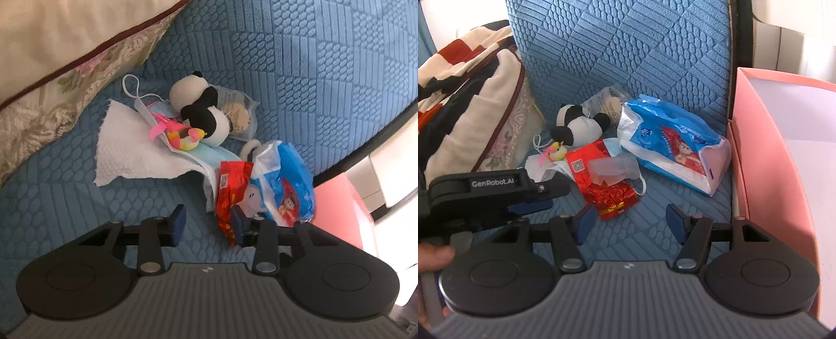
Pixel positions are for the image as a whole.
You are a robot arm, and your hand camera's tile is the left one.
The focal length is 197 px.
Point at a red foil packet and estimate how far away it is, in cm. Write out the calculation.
Location: (229, 187)
Edges: (222, 231), (237, 161)
Apparent span = √((237 - 222)² + (231 - 161)²) = 72 px
True span ≈ 7.9 cm
Depth = focal length × true span / apparent span = 197 × 7.9 / 72 = 21.6 cm
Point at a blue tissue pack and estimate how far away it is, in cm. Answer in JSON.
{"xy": [287, 177], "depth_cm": 25.7}
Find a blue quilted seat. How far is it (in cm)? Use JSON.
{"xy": [65, 198], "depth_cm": 13.3}
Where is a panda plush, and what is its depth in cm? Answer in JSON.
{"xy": [201, 112], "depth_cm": 20.3}
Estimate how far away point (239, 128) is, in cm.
29.7
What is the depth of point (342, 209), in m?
0.258
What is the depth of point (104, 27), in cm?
10.0
